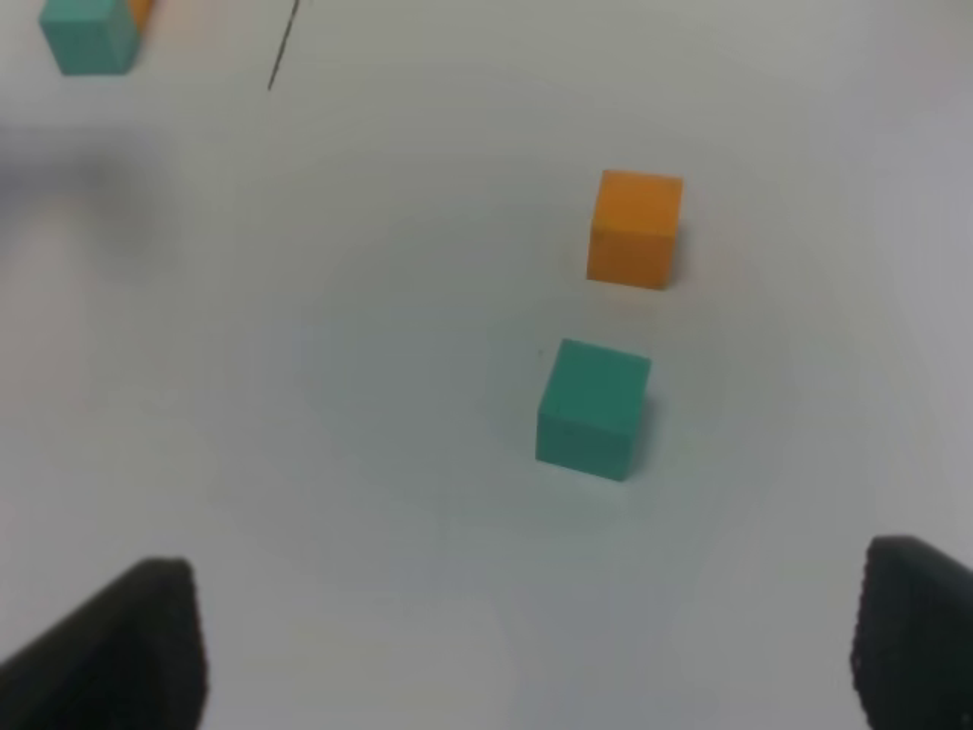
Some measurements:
Tell the distance of the fingers tips to the orange cube at (x=636, y=228).
Answer: 341 mm
